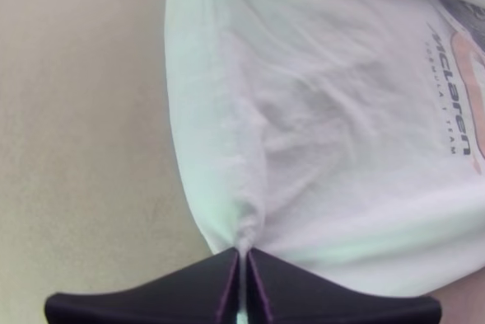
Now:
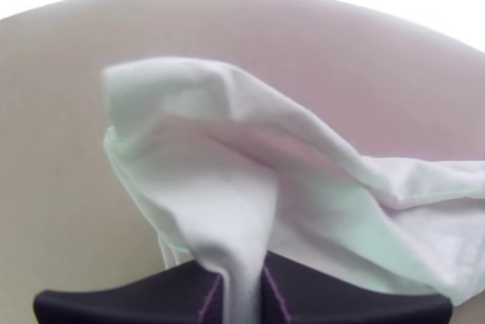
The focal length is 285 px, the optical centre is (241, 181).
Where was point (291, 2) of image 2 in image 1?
out of view
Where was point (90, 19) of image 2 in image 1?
out of view
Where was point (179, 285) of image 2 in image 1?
on the gripper
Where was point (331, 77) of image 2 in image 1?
out of view
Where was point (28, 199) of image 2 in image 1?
out of view
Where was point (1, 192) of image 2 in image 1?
out of view
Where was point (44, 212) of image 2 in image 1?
out of view
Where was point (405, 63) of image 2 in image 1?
out of view
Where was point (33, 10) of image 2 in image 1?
out of view
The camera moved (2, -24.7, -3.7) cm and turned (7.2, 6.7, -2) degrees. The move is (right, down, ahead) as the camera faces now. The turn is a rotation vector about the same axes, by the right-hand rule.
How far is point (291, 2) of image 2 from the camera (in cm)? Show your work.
In image 1: out of view, so can't triangulate
Estimated depth ~ 28.0 cm
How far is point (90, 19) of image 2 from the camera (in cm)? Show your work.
In image 1: out of view, so can't triangulate
Estimated depth ~ 22.7 cm
